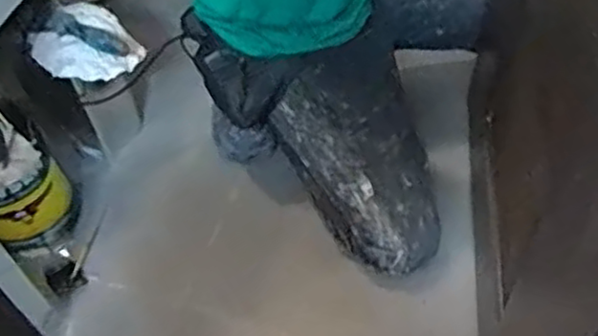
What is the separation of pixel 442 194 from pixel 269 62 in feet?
1.358

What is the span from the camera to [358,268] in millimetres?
1129

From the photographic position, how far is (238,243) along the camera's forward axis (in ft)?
3.964

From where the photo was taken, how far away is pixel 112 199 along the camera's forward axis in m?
1.314

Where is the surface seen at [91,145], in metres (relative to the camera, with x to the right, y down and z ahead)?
(-0.381, -0.042, 1.341)

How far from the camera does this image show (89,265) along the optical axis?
3.933 feet

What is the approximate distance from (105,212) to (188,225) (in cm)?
14.9

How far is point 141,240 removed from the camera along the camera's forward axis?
1270 millimetres

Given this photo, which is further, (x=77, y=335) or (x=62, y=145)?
(x=62, y=145)

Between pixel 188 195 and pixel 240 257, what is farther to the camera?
pixel 188 195

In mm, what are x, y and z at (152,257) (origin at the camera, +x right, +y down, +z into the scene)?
(-251, 156, 1238)

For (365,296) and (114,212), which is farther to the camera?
(114,212)

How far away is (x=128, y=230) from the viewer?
4.216ft

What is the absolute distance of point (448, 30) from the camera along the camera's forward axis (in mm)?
1216

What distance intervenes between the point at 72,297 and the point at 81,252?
0.074m

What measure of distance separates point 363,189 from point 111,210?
0.499 m

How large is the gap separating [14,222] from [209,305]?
0.327 meters

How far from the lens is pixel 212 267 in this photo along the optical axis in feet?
3.927

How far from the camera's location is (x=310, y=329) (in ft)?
3.605

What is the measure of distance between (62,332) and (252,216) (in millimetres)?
365

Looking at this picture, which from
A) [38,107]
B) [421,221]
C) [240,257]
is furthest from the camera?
[38,107]

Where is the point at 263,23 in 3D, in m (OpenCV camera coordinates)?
(-0.049, -0.205, 1.018)

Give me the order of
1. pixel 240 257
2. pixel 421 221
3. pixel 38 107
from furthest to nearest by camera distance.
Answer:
pixel 38 107
pixel 240 257
pixel 421 221
